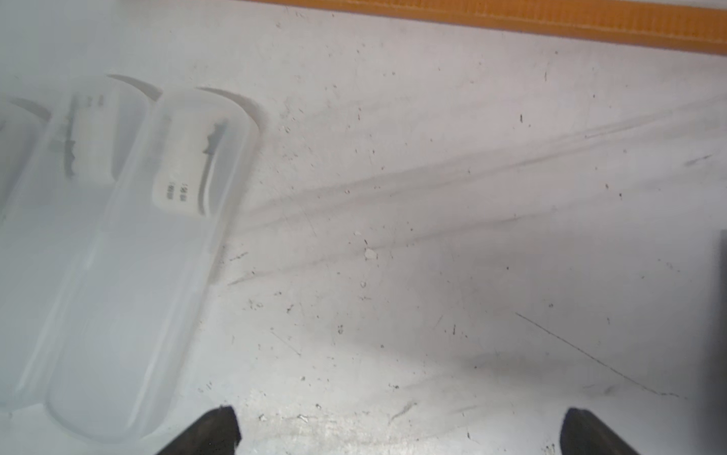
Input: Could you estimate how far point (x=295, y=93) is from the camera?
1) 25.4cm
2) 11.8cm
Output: 1)
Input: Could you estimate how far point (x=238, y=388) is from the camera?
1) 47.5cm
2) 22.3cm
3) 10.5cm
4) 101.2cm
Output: 2)
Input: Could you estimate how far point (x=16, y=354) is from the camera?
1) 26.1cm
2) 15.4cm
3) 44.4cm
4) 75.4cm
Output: 1)
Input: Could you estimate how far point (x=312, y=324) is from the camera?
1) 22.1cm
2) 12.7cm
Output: 1)
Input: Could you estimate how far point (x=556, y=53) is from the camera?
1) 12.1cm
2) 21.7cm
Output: 2)
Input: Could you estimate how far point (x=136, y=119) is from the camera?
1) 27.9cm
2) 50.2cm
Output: 1)
